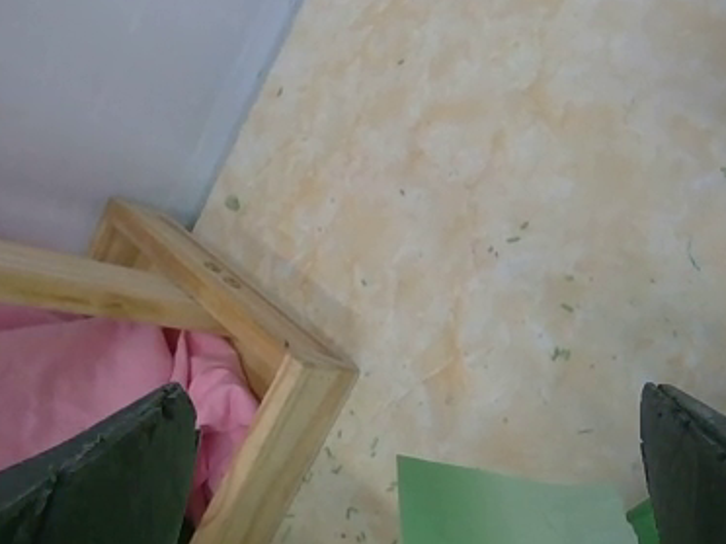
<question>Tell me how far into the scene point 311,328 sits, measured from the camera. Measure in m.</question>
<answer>Roughly 0.504 m</answer>
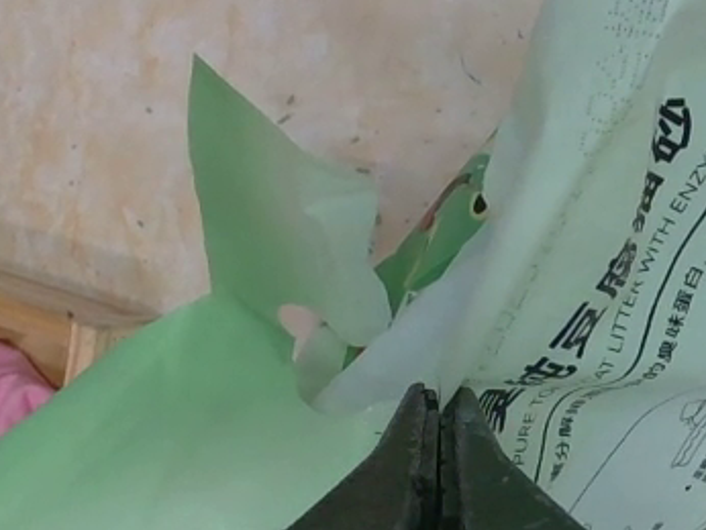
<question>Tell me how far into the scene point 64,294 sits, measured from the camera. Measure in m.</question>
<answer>Roughly 0.456 m</answer>
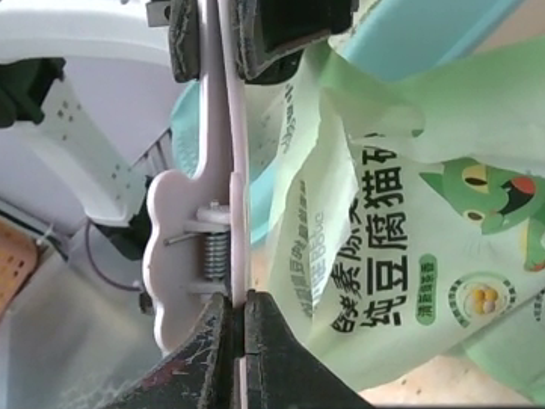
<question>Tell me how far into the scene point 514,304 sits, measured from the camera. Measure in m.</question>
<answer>Roughly 0.340 m</answer>
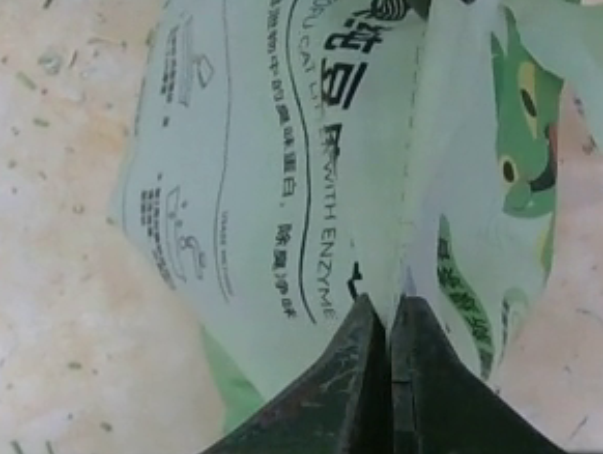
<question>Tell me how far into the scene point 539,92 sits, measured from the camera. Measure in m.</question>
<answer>Roughly 0.261 m</answer>
